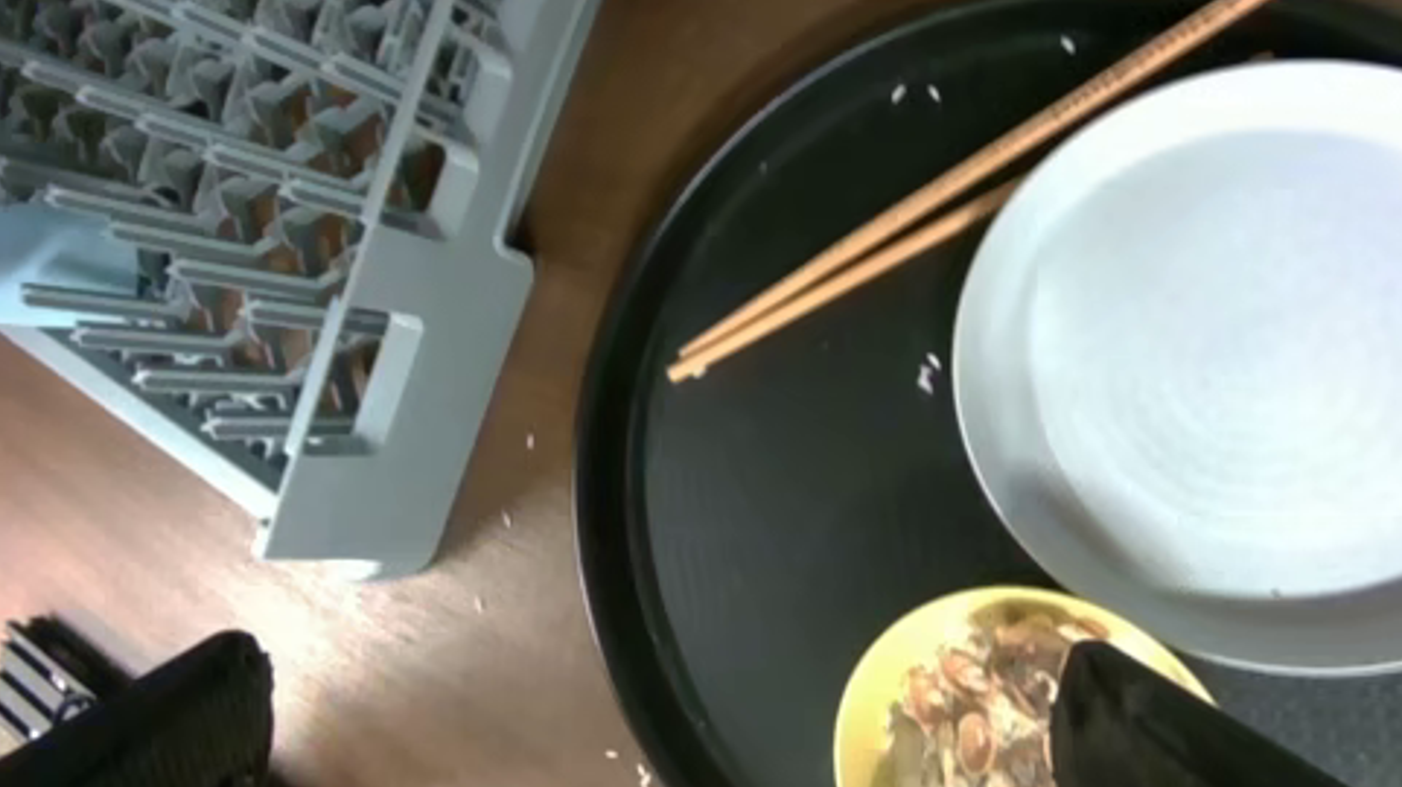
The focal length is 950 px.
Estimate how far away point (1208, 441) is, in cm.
30.9
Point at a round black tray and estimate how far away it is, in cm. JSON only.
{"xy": [785, 517], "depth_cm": 37.6}
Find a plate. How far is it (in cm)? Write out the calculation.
Position in the image: (1278, 313)
Endpoints: (1275, 65), (1275, 671)
Apparent size = 671 - 65 = 606 px
Real size ~ 18.6 cm
Depth = focal length * real size / apparent size = 950 * 18.6 / 606 = 29.2 cm
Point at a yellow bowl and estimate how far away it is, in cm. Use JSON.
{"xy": [902, 648], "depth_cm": 32.1}
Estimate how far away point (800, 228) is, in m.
0.382
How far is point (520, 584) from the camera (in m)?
0.435
